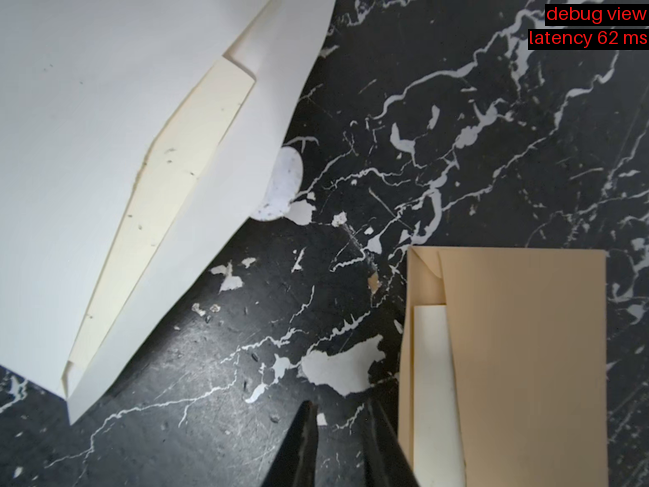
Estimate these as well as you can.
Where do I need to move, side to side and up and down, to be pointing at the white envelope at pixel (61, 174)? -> The offset is 117 mm to the left and 64 mm up.
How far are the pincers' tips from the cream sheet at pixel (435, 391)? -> Close to 59 mm.
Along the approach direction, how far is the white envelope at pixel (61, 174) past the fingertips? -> That'd be 54 mm.
